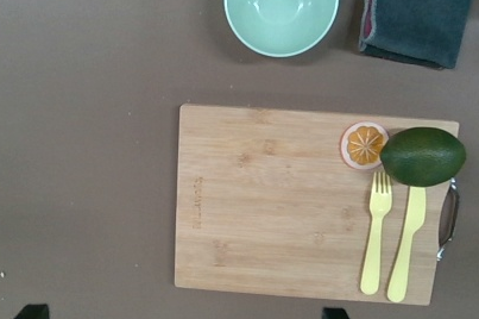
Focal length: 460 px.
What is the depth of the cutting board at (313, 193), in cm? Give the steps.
Real size ≈ 23.9 cm
Opposite edges: (307, 297), (319, 112)
Apparent size = √((319 - 307)² + (297 - 112)²) = 185 px
Distance = focal length · real size / apparent size = 460 · 23.9 / 185 = 59.4 cm
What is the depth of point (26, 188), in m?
0.600
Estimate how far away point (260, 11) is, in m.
0.523
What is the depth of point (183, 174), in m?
0.567
